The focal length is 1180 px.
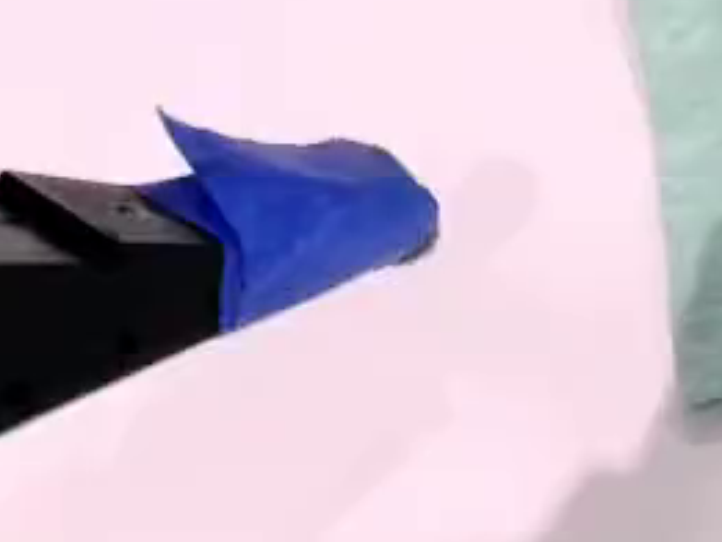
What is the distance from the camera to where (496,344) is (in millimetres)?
181

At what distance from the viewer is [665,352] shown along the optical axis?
0.161 metres

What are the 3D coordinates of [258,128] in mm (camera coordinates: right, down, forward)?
(-19, -30, 232)

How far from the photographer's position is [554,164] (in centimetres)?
18.1

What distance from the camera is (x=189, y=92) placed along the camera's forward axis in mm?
249

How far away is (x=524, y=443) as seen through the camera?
174 millimetres

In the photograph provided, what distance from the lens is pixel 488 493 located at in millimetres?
176

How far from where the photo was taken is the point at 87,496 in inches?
9.53

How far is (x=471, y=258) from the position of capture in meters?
0.188

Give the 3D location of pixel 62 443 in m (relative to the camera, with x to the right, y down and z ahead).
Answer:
(-0.058, 0.038, 0.251)

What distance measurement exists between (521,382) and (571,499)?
2.1 centimetres

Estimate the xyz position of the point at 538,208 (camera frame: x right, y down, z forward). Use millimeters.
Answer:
(27, -11, 181)

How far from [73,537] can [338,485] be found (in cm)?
7.0

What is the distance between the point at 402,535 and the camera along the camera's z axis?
0.610 ft
